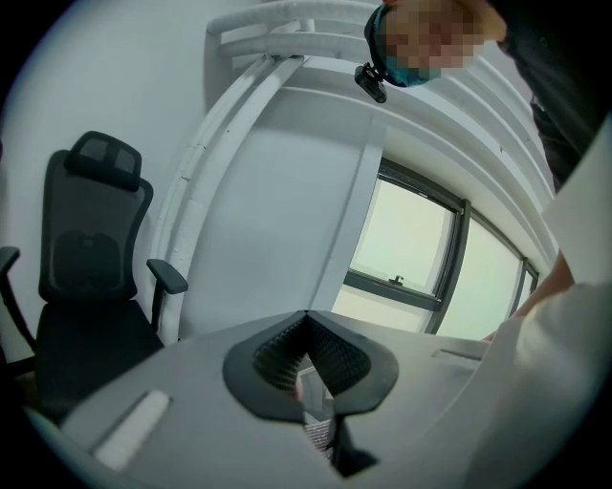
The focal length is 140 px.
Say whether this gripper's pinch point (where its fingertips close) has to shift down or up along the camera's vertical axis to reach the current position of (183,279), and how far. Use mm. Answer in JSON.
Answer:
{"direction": "down", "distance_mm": 80}

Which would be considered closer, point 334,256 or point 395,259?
point 334,256

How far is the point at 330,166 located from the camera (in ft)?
2.182

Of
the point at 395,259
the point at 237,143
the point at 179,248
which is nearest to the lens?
the point at 179,248

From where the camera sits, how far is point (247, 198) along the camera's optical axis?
0.690m

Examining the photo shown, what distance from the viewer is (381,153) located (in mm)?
634

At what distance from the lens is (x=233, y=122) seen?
0.462 meters

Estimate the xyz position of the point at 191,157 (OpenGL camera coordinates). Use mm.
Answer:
(-493, 364, -473)

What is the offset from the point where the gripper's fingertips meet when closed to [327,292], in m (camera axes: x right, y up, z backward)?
(0.089, -0.179, -0.509)

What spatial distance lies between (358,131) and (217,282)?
113.1cm

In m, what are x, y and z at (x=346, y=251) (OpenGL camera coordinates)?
(0.181, -0.047, -0.623)

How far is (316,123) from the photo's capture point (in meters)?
0.685

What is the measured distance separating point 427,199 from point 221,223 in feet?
4.634

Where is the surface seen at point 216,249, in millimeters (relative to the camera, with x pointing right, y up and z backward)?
(-471, -46, -691)

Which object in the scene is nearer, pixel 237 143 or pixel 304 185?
pixel 237 143

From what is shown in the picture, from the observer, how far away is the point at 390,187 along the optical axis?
3.195 feet

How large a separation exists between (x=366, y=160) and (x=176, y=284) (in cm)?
94.0

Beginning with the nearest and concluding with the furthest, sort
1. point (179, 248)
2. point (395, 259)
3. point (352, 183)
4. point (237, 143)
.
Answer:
point (179, 248)
point (237, 143)
point (352, 183)
point (395, 259)

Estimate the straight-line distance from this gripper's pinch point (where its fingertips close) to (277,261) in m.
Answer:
0.570

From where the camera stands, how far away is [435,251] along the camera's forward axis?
932 millimetres

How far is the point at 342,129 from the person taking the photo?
2.202 feet

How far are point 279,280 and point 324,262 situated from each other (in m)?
0.226

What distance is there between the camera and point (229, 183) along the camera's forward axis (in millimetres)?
704

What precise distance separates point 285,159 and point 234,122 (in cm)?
30.0

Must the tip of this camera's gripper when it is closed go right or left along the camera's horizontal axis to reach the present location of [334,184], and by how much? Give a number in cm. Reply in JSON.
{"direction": "right", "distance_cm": 12.9}

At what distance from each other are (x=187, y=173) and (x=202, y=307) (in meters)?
0.708
